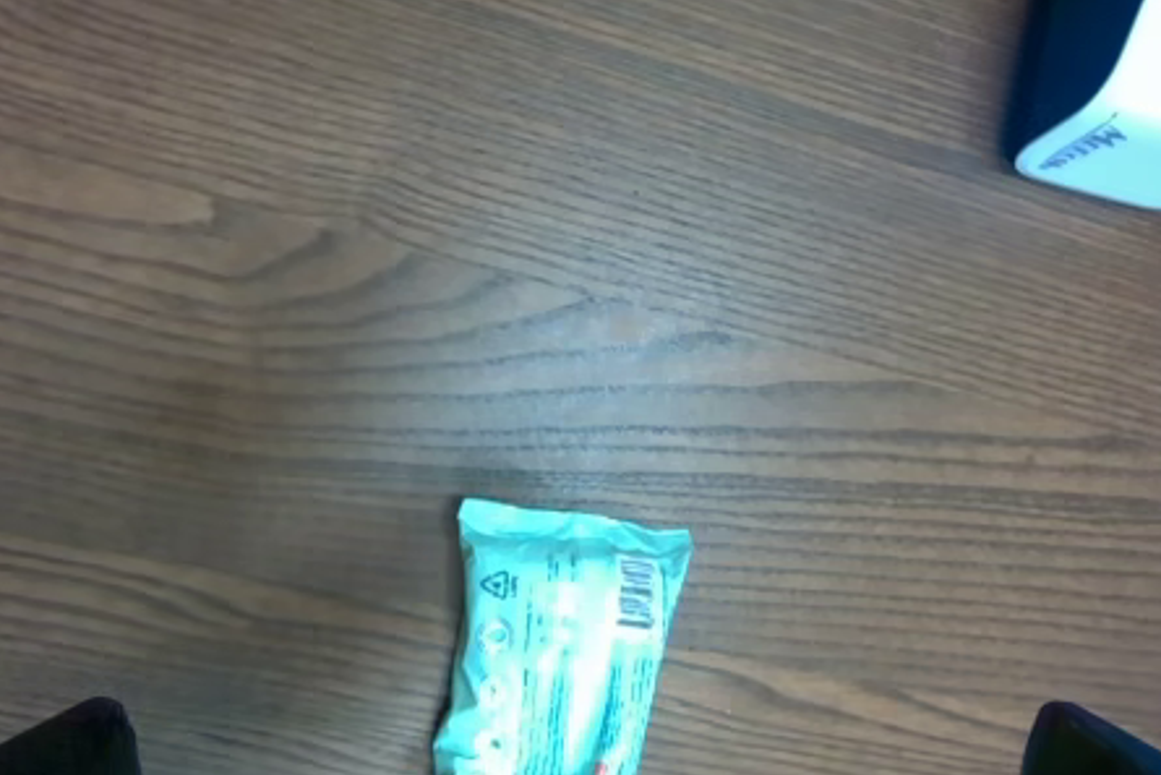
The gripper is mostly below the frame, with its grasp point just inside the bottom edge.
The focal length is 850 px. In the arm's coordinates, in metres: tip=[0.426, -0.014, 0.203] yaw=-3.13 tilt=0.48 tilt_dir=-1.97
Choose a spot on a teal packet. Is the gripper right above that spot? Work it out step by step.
Teal packet: pixel (572, 575)
Spot straight below the gripper: (445, 535)
Offset right in the picture: about 0.042 m
Offset up in the picture: about -0.011 m
Picture right, in the arm's axes = (cos(yaw), sin(yaw)) = (cos(-3.13), sin(-3.13)) = (-1.000, -0.012)
Picture up, in the arm's axes = (-sin(yaw), cos(yaw)) = (0.012, -1.000)
Move = offset right * picture right + offset up * picture up = 0.042 * (-1.000, -0.012) + (-0.011) * (0.012, -1.000) = (-0.042, 0.010) m
Target = tip + move = (0.426, -0.014) + (-0.042, 0.010) = (0.384, -0.004) m
Distance to move = sqrt((-0.042)^2 + 0.010^2) = 0.043 m
Lined up (within 0.02 m)? 0.043 >= 0.02, so no
